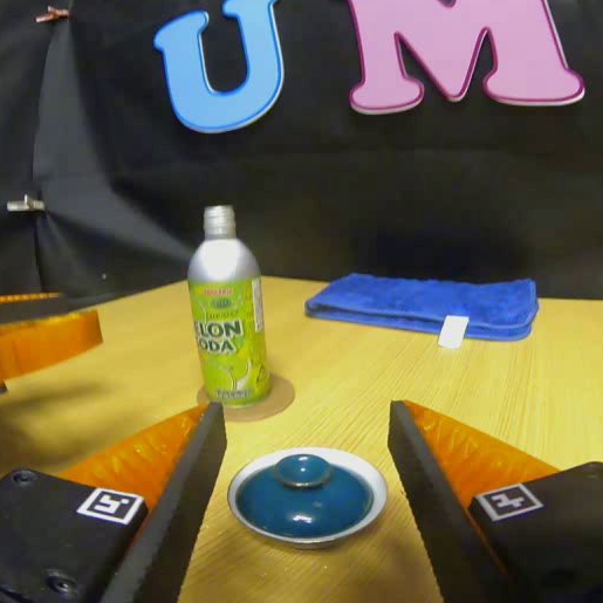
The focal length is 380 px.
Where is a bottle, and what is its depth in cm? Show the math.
Position in the image: (221, 268)
Edge pixels: (192, 309), (262, 302)
Size in pixels = √((262 - 192)² + (309 - 302)²) = 70 px
Actual size ≈ 6.1 cm
Distance from the camera = focal length · actual size / size in pixels = 380 · 6.1 / 70 = 33.1 cm
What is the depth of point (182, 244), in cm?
89.3
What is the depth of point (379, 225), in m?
0.637
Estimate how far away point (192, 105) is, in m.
0.732
